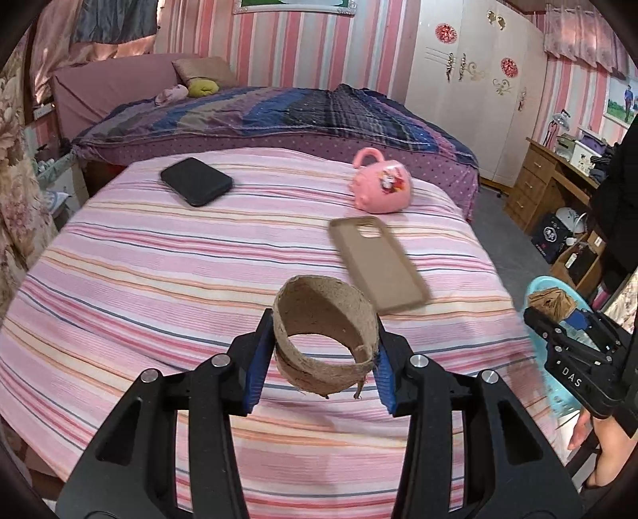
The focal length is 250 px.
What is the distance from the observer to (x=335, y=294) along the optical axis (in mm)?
115

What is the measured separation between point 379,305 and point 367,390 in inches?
3.27

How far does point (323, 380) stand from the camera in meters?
0.090

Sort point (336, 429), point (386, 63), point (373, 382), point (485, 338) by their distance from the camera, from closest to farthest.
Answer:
1. point (336, 429)
2. point (373, 382)
3. point (485, 338)
4. point (386, 63)

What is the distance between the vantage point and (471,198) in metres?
0.841

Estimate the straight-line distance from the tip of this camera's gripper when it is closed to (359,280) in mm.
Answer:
123

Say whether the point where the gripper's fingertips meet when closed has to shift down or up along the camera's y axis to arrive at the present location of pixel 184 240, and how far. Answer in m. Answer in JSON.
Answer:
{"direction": "up", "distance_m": 0.051}

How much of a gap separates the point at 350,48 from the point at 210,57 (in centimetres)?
156.0

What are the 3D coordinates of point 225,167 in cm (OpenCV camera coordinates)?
(-16.6, -15.4, 39.8)

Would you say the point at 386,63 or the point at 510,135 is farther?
the point at 386,63

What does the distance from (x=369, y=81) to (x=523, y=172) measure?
179.3 centimetres

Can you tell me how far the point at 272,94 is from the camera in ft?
4.518

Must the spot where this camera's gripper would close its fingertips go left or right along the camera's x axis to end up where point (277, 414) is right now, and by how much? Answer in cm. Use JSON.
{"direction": "left", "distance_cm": 2.8}

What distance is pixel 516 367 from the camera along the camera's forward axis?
0.557ft

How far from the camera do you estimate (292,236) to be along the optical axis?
0.295 meters

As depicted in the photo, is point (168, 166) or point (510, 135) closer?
point (168, 166)

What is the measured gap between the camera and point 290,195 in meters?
0.359

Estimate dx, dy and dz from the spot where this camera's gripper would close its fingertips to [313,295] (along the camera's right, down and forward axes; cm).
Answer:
(-0.2, -1.6, -1.6)

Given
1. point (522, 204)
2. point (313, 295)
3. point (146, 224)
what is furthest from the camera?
point (522, 204)

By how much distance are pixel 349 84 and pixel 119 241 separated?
271.1 centimetres

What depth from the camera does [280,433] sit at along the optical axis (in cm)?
13.3

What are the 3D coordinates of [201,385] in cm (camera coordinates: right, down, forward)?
(-3.5, 3.9, 6.0)

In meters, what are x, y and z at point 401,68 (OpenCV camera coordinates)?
(0.892, -1.999, 1.992)

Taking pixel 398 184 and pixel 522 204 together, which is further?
pixel 522 204

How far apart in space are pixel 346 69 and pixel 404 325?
275.7 cm

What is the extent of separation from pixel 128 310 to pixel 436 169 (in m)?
0.969

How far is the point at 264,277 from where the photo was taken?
9.48 inches
